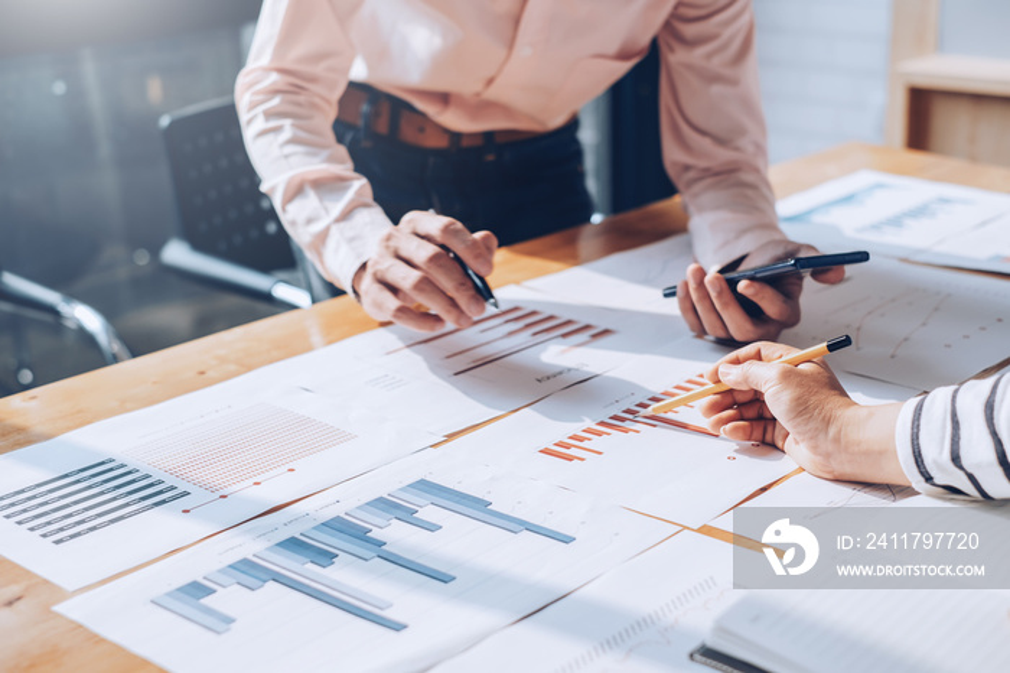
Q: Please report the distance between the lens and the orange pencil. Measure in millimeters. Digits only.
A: 1244
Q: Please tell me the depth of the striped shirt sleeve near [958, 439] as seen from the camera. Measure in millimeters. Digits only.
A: 1100
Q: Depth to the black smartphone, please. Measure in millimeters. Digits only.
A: 1363
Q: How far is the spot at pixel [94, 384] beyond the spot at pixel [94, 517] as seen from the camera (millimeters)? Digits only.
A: 217
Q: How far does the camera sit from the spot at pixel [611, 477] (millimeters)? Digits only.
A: 1174
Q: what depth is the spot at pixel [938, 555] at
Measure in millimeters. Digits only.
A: 1056
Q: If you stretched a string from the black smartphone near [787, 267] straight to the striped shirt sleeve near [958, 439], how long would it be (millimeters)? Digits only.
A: 301
